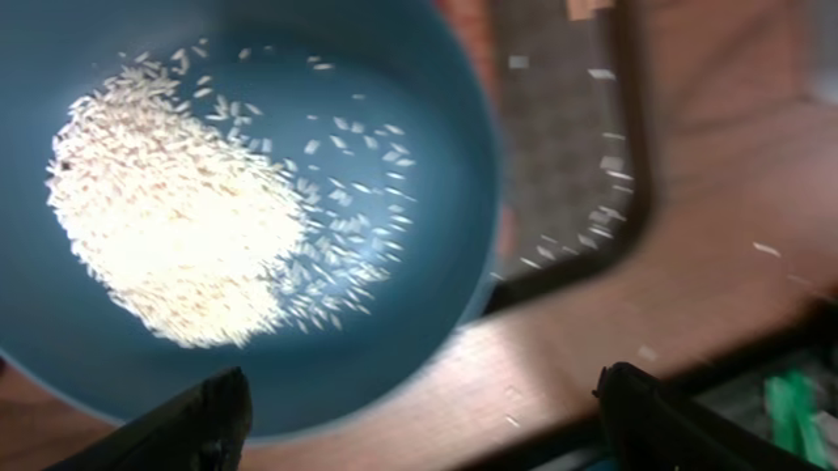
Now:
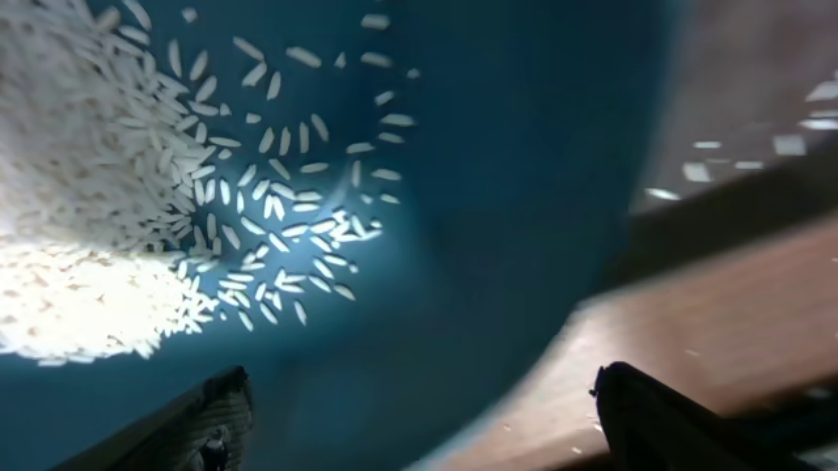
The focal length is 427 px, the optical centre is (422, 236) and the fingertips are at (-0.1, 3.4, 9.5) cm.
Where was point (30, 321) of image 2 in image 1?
[185, 316]
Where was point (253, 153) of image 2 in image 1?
[325, 229]
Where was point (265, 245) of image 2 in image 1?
[320, 278]
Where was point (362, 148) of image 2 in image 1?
[380, 231]
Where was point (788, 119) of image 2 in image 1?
[582, 223]
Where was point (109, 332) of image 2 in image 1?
[223, 328]
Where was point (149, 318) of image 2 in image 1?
[249, 321]
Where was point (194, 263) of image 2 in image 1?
[279, 287]
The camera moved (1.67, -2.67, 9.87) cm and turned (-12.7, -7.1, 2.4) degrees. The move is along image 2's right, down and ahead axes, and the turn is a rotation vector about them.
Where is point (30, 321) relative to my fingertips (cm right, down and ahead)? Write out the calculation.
Same point in image 1: (185, 316)
Lens distortion: small
With the camera's turn undone = (185, 316) rotated by (12.7, 7.1, -2.4) degrees = (255, 227)
Shift in x = 255 - 30 = 225 px
Pixels from centre = 255 - 422 = -167 px
Depth = (focal length * move right - pixels from centre * move ahead) / shift = (427 * 1.67 - (-167) * 9.87) / 225 = (713.09 - (-1648.29)) / 225 = 2361.38 / 225 = 10.5 cm
Right of the camera: about -9.8 cm
Down from the camera: about 2.1 cm
From the fingertips = (right, down, depth) - fingertips = (-9.8, 2.1, 10.5) - (-0.1, 3.4, 9.5) = (-9.7, -1.3, 1.0) cm
Between the fingers? no
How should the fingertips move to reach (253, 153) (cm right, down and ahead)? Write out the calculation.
Same point in image 1: (325, 229)
Lens distortion: small
With the camera's turn undone = (325, 229) rotated by (12.7, 7.1, -2.4) degrees = (375, 136)
Shift in x = 375 - 253 = 122 px
Pixels from centre = 375 - 422 = -47 px
Depth = (focal length * move right - pixels from centre * move ahead) / shift = (427 * 1.67 - (-47) * 9.87) / 122 = (713.09 - (-463.89)) / 122 = 1176.98 / 122 = 9.6 cm
Right of the camera = (x - centre x) * depth / focal length = (253 - 422) * 9.6 / 427 = -3.8 cm
Down from the camera = (y - centre y) * depth / focal length = (153 - 236) * 9.6 / 427 = -1.9 cm
From the fingertips = (right, down, depth) - fingertips = (-3.8, -1.9, 9.6) - (-0.1, 3.4, 9.5) = (-3.7, -5.3, 0.1) cm
Between the fingers? no
